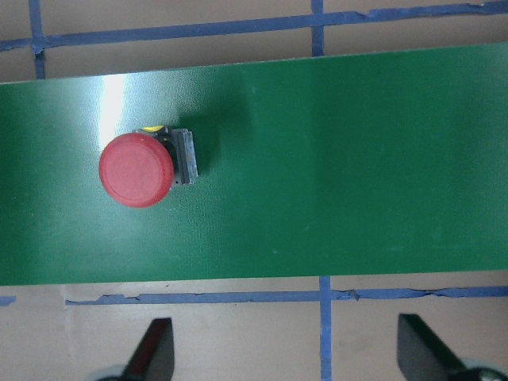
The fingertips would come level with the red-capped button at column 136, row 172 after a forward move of 0.040 metres.
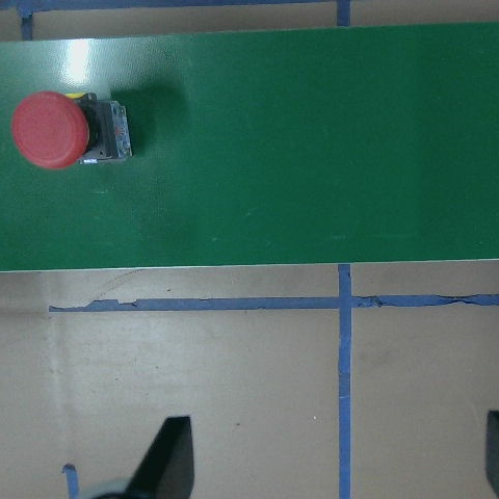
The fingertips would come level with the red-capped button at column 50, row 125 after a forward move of 0.101 metres.
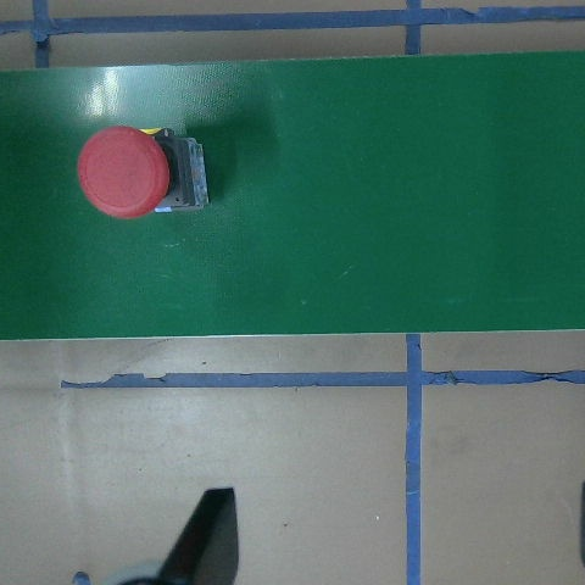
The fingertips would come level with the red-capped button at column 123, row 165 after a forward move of 0.095 metres.
